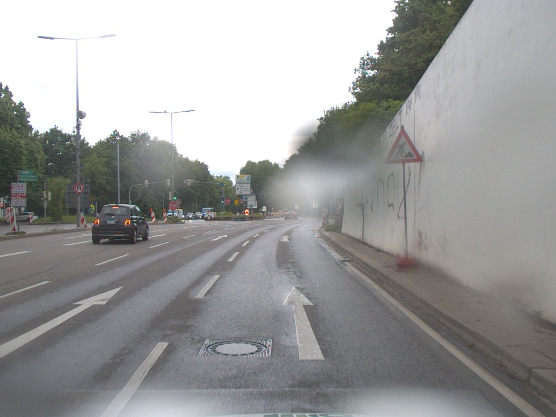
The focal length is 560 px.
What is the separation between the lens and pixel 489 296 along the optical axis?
840 centimetres

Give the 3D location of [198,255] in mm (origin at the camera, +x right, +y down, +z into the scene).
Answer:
(-2397, 1360, 17001)

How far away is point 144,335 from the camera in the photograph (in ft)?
21.6

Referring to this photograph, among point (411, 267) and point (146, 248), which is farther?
point (146, 248)

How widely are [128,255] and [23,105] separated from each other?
6768 cm

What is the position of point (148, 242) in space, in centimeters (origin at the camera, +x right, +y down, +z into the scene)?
(-519, 130, 2260)

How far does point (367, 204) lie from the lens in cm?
2014

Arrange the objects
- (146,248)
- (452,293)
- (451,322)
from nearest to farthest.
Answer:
(451,322) < (452,293) < (146,248)

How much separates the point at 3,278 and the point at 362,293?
723cm

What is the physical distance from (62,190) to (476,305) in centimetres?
5960

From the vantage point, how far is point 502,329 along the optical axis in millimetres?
6340

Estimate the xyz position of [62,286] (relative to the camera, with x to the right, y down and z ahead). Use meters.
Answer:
(-3.95, 1.37, 10.29)

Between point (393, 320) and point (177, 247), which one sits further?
point (177, 247)

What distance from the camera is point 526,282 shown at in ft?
23.7

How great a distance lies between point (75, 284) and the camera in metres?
10.8

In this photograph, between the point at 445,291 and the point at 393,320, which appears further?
the point at 445,291

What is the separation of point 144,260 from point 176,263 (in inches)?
47.8

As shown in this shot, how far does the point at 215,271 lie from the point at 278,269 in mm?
1477

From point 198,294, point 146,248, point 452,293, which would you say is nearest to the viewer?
point 452,293

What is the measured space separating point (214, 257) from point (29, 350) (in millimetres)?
10460

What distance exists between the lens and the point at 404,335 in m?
6.77

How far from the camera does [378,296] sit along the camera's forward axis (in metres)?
9.45

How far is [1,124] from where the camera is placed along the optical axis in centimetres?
7001
